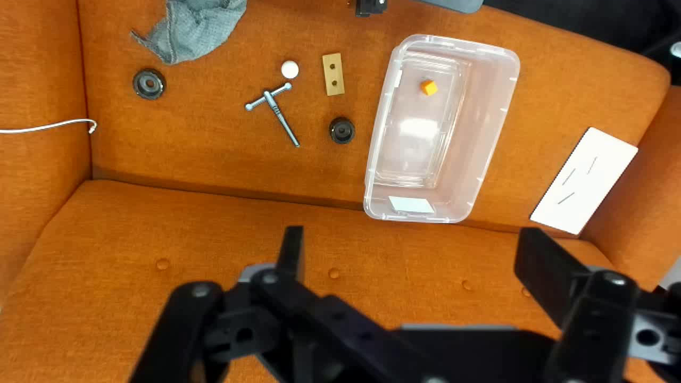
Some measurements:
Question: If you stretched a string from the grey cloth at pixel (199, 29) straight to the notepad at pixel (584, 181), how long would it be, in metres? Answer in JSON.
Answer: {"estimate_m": 0.851}

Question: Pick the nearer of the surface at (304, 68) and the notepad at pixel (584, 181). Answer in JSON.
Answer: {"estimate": "surface at (304, 68)"}

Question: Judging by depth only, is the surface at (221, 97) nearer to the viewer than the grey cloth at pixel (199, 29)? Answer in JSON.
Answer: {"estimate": false}

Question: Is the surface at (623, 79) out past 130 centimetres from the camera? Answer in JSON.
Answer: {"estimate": false}

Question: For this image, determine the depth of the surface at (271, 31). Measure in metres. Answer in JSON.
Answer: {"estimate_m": 0.643}

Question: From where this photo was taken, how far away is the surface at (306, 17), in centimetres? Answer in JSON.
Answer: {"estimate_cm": 64.2}

